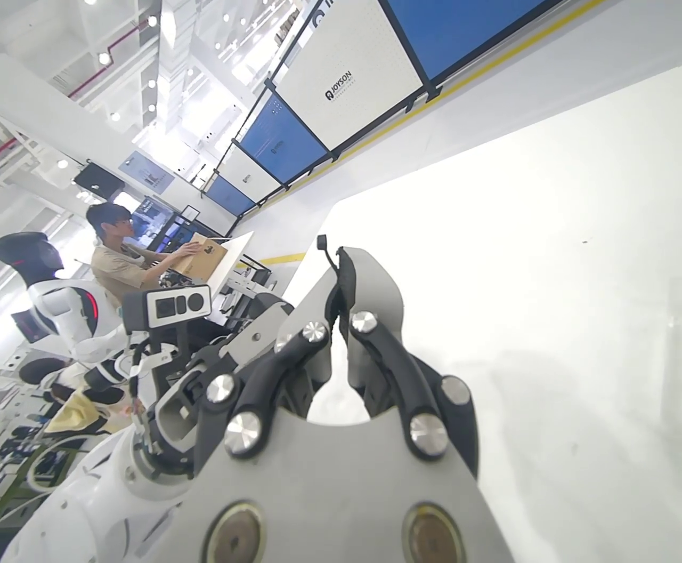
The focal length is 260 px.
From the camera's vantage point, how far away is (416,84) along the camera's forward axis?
206.2cm

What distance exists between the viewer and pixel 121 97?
3.972 metres

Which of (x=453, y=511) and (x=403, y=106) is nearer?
(x=453, y=511)

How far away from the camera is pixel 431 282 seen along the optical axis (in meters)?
0.334

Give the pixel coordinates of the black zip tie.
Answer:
[322, 243]

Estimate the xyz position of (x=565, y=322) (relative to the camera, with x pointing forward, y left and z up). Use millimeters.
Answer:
(213, -196, -47)

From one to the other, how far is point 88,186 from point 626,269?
19.311ft

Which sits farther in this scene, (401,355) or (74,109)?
(74,109)

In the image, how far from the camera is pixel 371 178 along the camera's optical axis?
6.849 feet

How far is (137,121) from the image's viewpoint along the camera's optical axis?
4.319 metres

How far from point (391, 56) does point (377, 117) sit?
0.510 metres

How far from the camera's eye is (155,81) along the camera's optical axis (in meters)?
4.225

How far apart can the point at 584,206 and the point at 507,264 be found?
91 mm

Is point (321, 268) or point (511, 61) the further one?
point (511, 61)

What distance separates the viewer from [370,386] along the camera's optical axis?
0.284 ft

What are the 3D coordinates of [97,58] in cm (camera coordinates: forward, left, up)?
(342.1, 361.2, 305.9)

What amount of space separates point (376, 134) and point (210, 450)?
283.0cm

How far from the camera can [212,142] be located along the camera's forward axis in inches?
186.50
